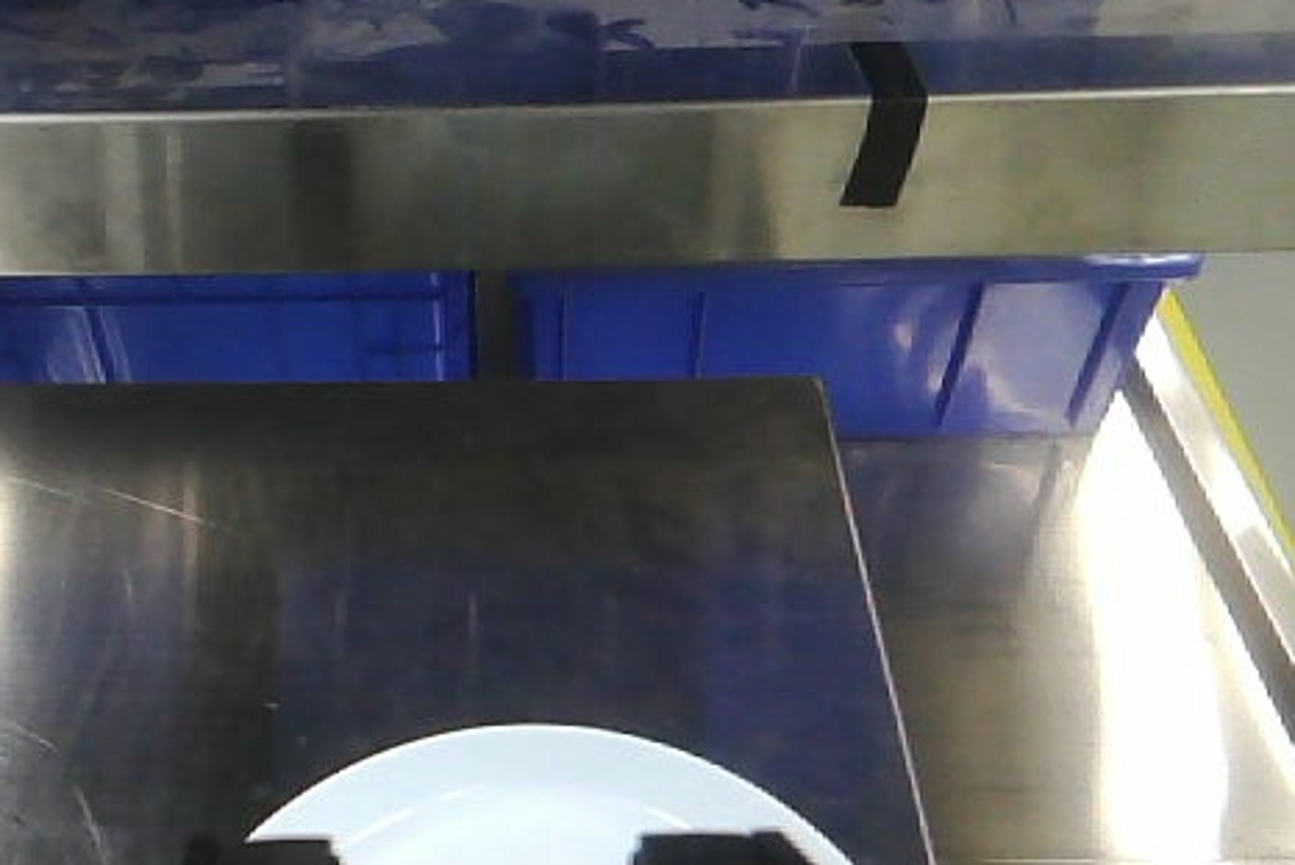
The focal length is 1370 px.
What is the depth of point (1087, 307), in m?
0.978
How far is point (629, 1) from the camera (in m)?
0.497
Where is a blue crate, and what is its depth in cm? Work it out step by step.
Location: (921, 346)
Edge pixels: (528, 356), (1136, 343)
Apparent size = √((1136 - 528)² + (356 - 343)²) = 608 px
Actual size ≈ 44.5 cm
Distance = focal length · actual size / apparent size = 1370 · 44.5 / 608 = 100.3 cm
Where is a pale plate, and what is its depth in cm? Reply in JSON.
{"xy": [482, 841], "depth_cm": 35.9}
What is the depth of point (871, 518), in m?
1.021
